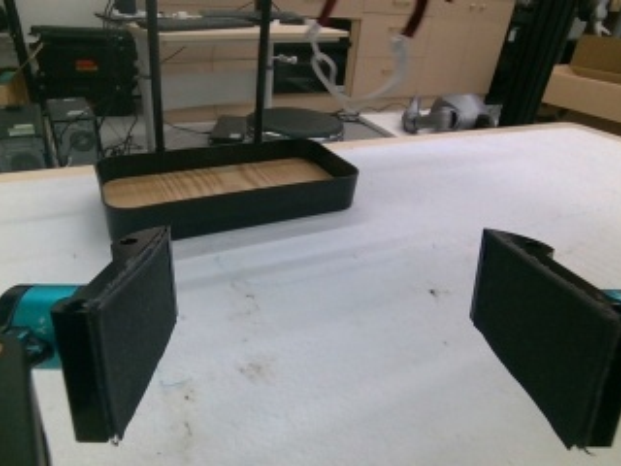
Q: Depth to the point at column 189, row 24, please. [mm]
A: about 1453 mm
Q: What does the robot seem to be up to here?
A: Its gripper is open over the table near a tray, but no particular task is clear yet.
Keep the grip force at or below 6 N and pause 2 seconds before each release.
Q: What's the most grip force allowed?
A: 6 N
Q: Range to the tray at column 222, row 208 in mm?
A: about 302 mm
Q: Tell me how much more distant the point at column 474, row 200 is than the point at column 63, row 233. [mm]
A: about 126 mm
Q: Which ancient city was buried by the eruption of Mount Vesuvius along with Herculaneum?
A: Pompeii was buried in the eruption of 79 AD.
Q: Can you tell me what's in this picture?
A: Two black gripper fingers reach over a scuffed white table holding a dark-rimmed tray with a wood-look bottom, with a cluttered workspace behind it.
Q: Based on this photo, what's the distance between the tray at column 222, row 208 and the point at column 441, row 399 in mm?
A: about 187 mm
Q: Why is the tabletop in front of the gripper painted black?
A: It isn't black; it's white.
